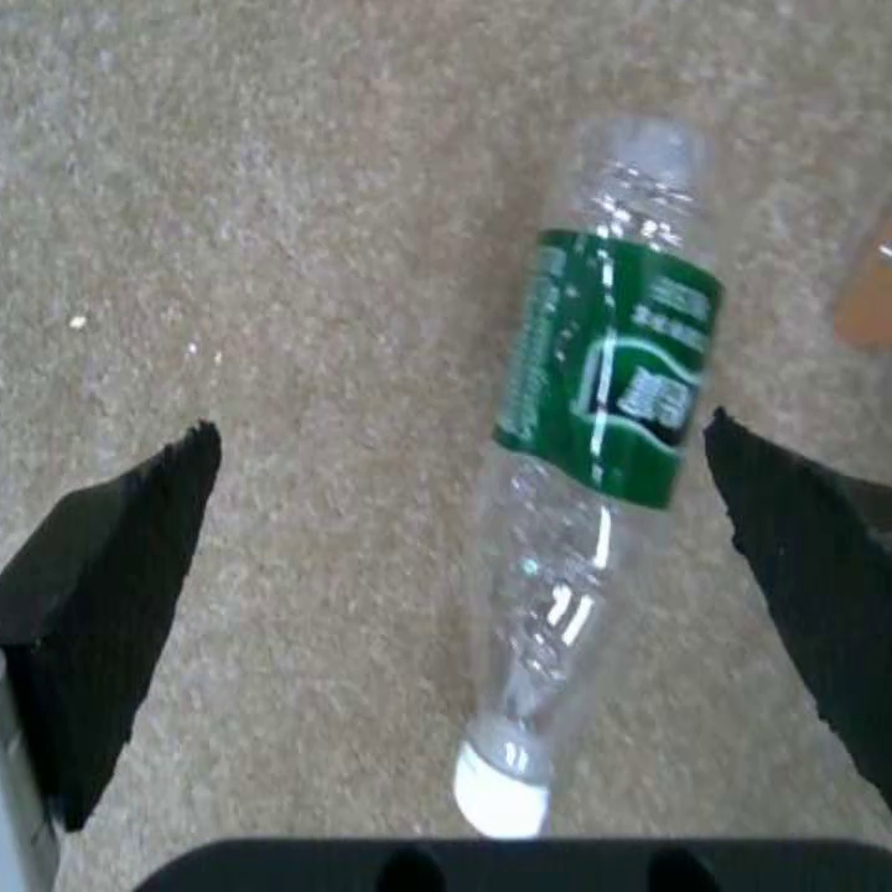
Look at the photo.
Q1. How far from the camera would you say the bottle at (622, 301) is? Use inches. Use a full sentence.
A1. From where the picture was taken, the bottle at (622, 301) is about 7.0in away.

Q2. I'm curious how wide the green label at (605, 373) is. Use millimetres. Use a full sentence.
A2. The green label at (605, 373) measures 57mm across.

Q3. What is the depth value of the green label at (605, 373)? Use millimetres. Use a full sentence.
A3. The distance between the lens and the green label at (605, 373) is 179mm.

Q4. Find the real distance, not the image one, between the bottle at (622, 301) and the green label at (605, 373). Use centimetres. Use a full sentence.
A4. The distance from the bottle at (622, 301) to the green label at (605, 373) is 1.6cm.

